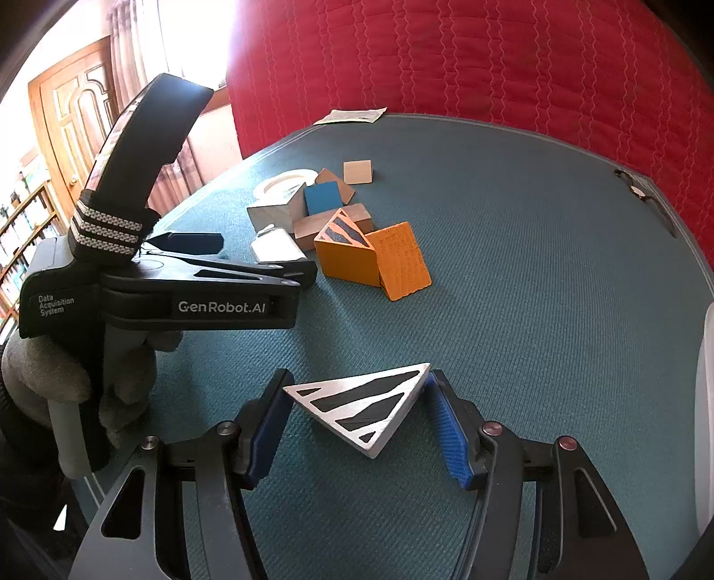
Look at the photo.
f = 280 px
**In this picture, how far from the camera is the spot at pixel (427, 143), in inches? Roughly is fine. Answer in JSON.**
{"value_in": 14}

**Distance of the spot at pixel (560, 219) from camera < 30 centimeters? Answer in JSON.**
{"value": true}

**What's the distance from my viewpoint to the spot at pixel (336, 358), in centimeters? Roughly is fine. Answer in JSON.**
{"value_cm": 14}

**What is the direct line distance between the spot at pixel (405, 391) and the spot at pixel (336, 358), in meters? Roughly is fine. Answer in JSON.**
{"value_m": 0.05}

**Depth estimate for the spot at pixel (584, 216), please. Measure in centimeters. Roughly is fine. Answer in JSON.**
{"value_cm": 20}

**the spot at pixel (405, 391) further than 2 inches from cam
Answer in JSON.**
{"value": true}

